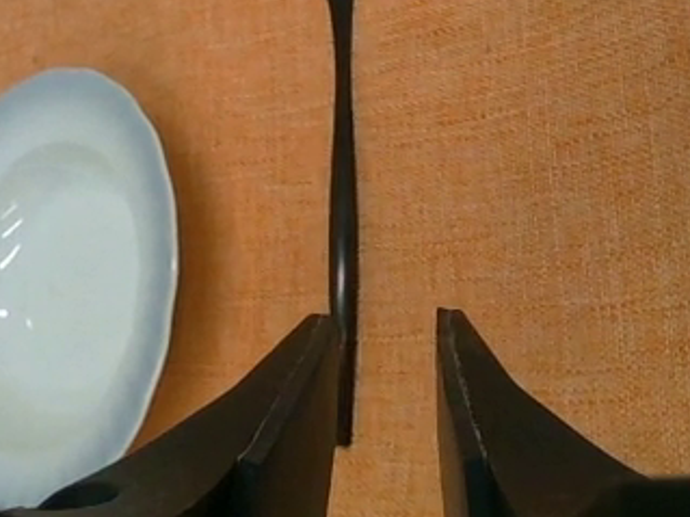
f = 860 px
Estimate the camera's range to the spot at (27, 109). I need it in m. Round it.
The spot at (27, 109) sits about 0.37m away.
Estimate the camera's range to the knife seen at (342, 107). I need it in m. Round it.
The knife seen at (342, 107) sits about 0.31m away.
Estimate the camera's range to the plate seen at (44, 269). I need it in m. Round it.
The plate seen at (44, 269) sits about 0.38m away.
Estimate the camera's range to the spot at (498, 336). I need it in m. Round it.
The spot at (498, 336) sits about 0.26m away.
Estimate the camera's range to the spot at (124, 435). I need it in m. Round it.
The spot at (124, 435) sits about 0.30m away.
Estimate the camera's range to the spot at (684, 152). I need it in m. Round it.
The spot at (684, 152) sits about 0.22m away.
